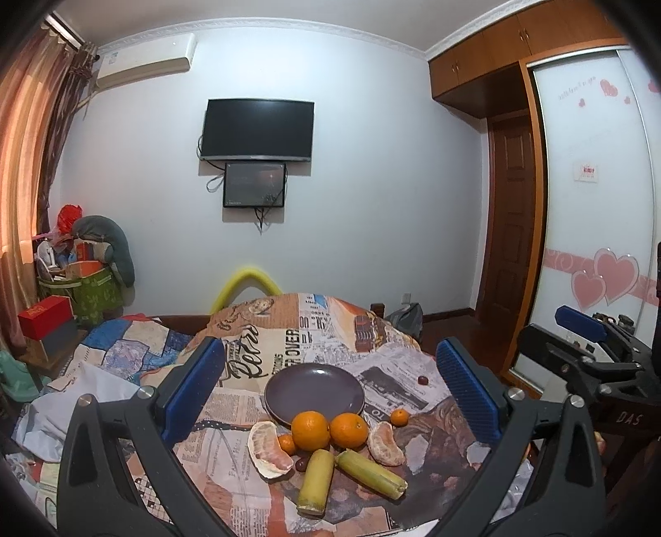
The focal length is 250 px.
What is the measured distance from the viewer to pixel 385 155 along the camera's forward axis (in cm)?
176.9

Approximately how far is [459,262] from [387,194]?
40.03 inches

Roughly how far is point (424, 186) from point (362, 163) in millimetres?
583

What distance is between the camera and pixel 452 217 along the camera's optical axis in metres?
2.079

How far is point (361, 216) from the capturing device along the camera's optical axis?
1.820 meters

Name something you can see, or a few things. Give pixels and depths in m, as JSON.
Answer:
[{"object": "plate", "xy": [314, 390], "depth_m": 0.476}, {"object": "table", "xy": [256, 417], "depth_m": 0.383}]

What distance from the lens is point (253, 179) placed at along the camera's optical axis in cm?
147.1

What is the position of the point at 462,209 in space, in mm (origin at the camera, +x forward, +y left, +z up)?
(2093, -1208, 531)

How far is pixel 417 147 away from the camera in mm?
1833

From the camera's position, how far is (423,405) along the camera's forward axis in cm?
44.6

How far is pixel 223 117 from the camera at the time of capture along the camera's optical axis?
1.321 metres

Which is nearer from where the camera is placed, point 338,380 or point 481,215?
point 338,380

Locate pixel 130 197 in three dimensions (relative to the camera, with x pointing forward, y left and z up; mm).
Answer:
(1295, 1382, 477)

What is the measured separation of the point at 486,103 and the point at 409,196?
117.6 cm

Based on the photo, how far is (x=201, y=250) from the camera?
1537 millimetres

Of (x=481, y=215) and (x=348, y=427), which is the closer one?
(x=348, y=427)

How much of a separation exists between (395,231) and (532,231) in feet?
3.974

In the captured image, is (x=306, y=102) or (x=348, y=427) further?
(x=306, y=102)
